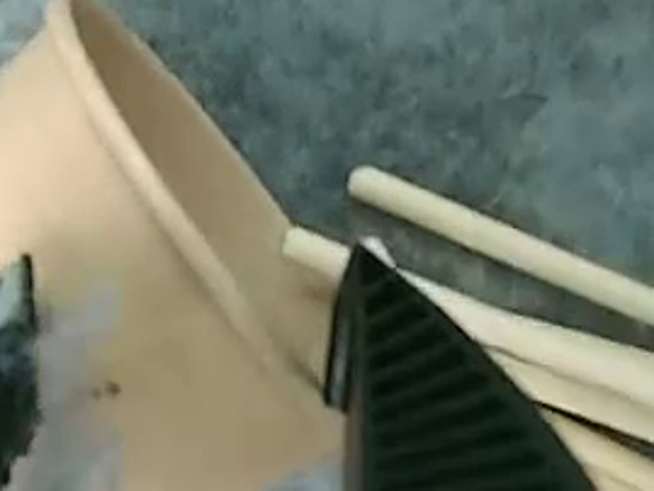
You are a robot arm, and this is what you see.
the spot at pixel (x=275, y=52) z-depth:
167 mm.
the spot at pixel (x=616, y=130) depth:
177 mm.
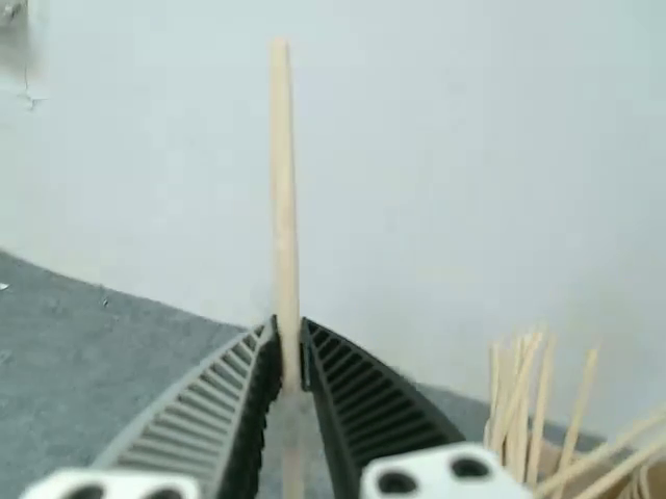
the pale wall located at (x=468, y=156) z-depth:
392 mm.
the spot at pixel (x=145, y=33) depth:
383 mm.
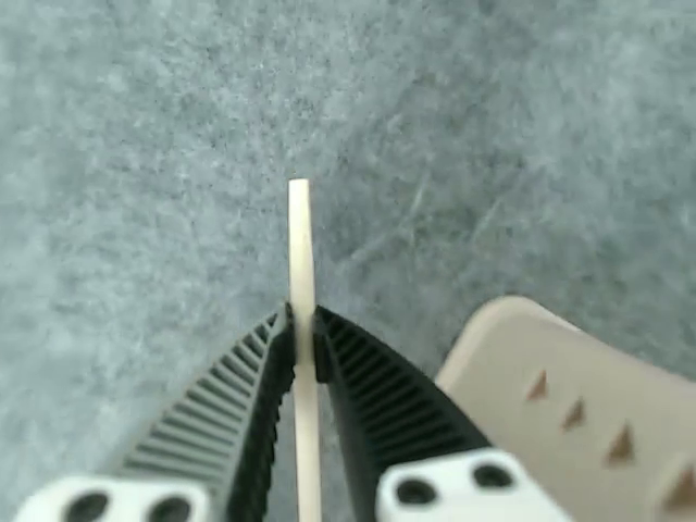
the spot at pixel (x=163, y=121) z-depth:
162 mm.
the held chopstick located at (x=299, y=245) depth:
143 mm.
